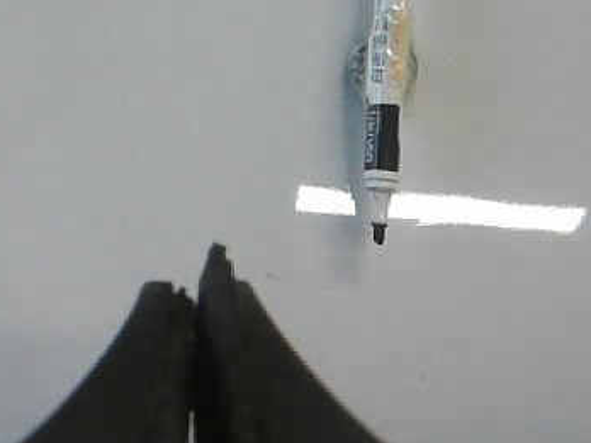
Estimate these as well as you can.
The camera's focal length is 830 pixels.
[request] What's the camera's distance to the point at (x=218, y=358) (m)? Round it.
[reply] 0.11
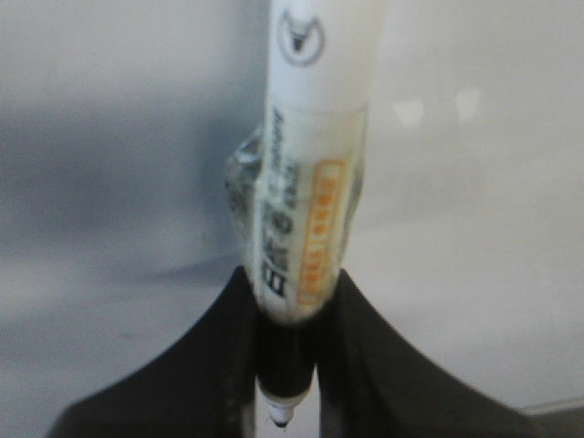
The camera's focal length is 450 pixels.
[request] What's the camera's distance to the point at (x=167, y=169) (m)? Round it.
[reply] 0.11
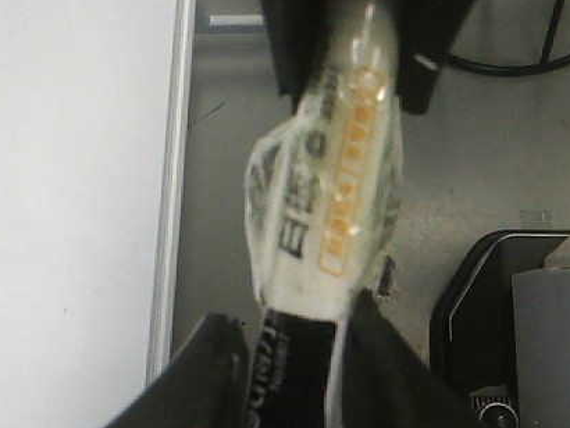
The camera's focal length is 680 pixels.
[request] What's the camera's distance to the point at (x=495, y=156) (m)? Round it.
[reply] 1.15
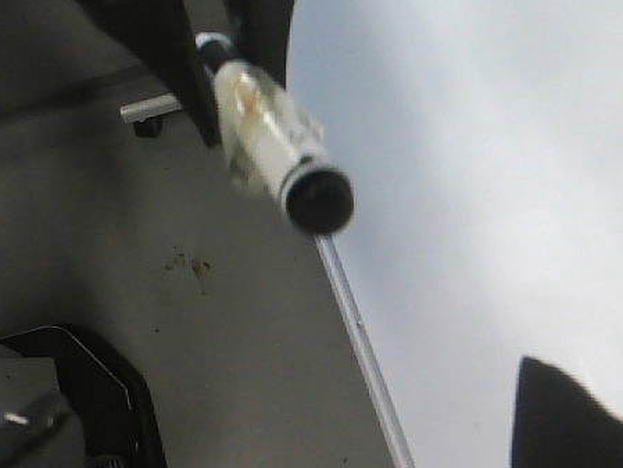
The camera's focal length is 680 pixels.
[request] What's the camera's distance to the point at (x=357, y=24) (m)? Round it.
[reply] 0.46
